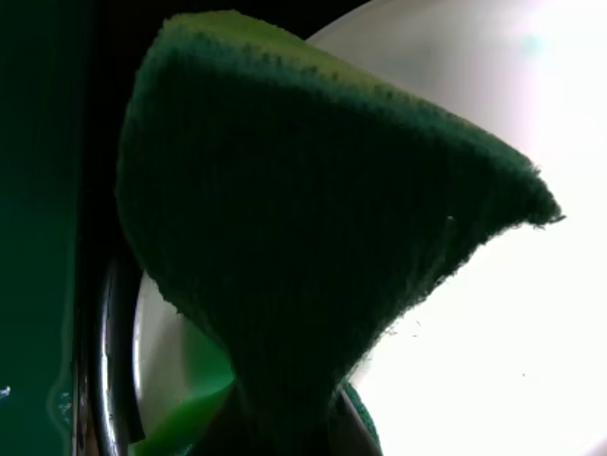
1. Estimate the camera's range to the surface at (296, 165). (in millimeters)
71 millimeters from the camera.
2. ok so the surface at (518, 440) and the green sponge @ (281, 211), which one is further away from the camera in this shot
Looks like the surface at (518, 440).
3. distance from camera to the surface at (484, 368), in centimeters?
That's 15.1 centimeters.
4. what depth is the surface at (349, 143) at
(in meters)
0.072 meters or so.
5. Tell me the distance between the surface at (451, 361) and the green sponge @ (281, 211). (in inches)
Approximately 4.0 inches.
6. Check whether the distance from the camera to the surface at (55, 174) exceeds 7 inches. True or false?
False.
